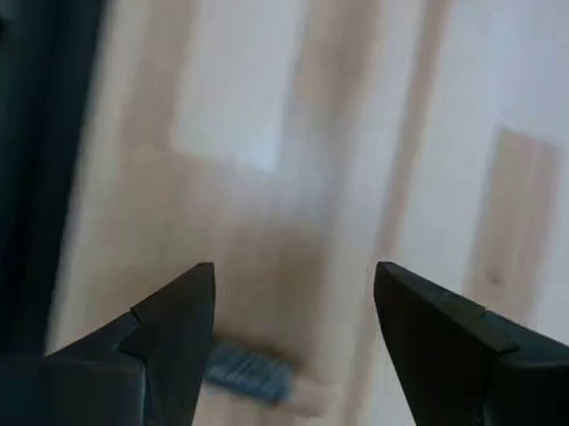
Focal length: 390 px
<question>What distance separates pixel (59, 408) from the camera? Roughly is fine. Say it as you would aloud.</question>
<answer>four centimetres</answer>
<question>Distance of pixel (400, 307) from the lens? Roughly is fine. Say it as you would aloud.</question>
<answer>nine centimetres</answer>
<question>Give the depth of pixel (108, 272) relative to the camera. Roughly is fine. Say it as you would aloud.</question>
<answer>eleven centimetres</answer>
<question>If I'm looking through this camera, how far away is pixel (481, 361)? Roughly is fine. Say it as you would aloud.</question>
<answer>six centimetres</answer>
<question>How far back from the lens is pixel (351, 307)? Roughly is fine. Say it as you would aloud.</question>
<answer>fourteen centimetres</answer>
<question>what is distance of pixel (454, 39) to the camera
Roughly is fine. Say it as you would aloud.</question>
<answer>fourteen centimetres</answer>
